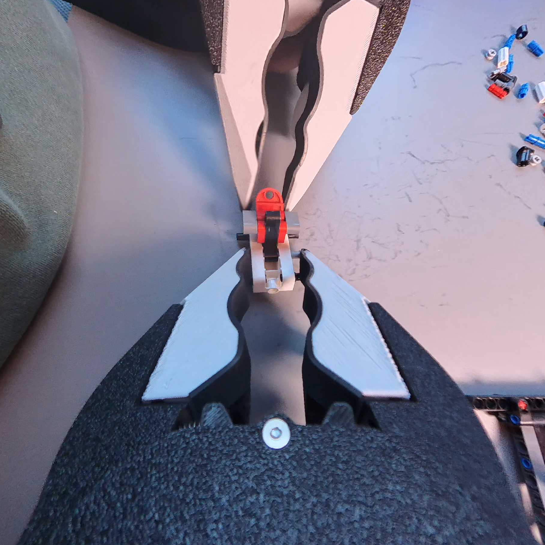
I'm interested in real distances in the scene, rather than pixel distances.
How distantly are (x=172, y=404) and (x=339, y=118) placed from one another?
145mm

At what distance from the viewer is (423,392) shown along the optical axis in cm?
6.2

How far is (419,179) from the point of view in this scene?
18.4cm

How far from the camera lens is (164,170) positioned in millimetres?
168

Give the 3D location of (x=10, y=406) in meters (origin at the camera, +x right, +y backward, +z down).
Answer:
(-0.134, -0.127, 0.069)

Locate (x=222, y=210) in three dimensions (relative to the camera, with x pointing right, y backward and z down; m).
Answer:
(-0.033, -0.164, -0.041)

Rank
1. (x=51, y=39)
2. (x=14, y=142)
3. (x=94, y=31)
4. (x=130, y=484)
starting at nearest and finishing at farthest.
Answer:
(x=130, y=484)
(x=14, y=142)
(x=51, y=39)
(x=94, y=31)

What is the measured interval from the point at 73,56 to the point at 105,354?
0.647 feet

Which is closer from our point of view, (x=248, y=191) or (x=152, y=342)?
(x=152, y=342)

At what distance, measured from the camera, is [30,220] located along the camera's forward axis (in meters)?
0.123

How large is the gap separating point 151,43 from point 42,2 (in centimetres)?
6.2

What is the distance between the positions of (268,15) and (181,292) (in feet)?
0.457

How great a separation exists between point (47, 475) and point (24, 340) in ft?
0.227

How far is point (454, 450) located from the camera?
5.1cm

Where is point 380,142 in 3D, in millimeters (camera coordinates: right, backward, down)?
(84, -189, -101)

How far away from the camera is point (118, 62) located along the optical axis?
185mm

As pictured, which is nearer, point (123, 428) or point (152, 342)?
point (123, 428)

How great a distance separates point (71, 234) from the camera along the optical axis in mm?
151

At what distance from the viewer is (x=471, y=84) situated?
0.697 feet

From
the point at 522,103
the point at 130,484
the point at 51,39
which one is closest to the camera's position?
the point at 130,484

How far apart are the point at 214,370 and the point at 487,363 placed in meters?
0.182

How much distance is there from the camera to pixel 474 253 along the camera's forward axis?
6.80 inches
